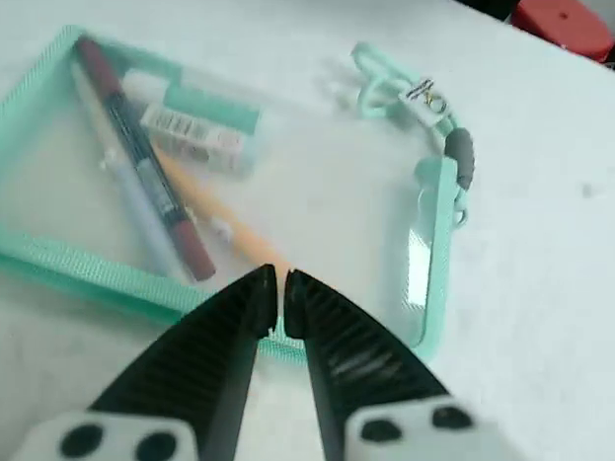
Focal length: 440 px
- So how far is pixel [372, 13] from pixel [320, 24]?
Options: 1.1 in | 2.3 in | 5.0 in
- 2.3 in
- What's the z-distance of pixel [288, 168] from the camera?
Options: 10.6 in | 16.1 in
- 10.6 in
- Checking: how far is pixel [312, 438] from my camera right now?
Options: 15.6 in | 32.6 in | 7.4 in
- 7.4 in
